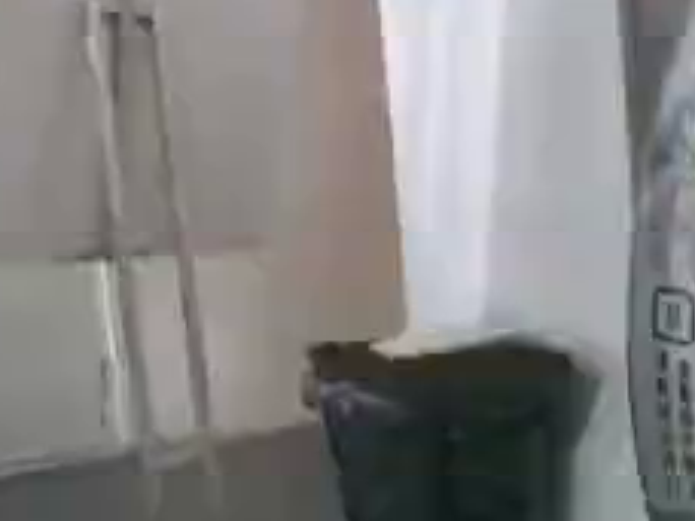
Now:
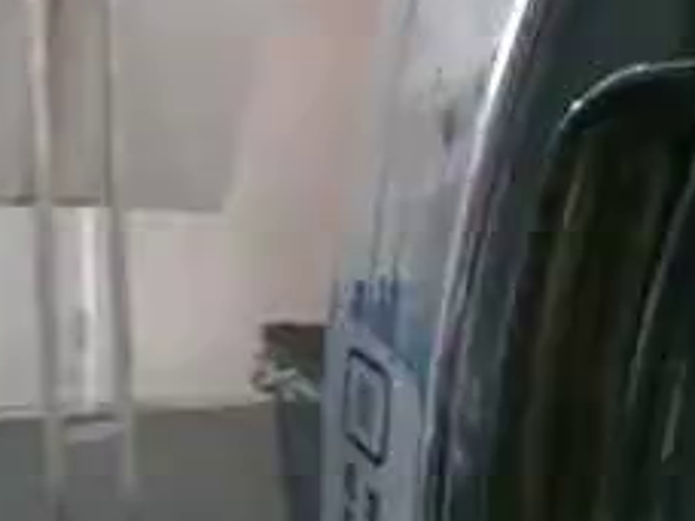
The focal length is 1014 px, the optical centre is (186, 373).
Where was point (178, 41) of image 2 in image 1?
[219, 102]
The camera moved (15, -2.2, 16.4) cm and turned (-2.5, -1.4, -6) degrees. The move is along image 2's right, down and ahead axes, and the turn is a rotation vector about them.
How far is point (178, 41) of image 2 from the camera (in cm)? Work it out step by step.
Same point in image 1: (219, 102)
Lens distortion: small
With the camera's turn undone = (219, 102) rotated by (2.5, 1.4, 6) degrees = (275, 60)
Parallax in x = 275 - 178 = 97 px
Pixels from centre = 275 - 186 = 89 px
Depth = (focal length * move right - pixels from centre * move ahead) / parallax = (1014 * 15 - 89 * 16.4) / 97 = (15210 - 1459.6) / 97 = 13750.4 / 97 = 141.8 cm
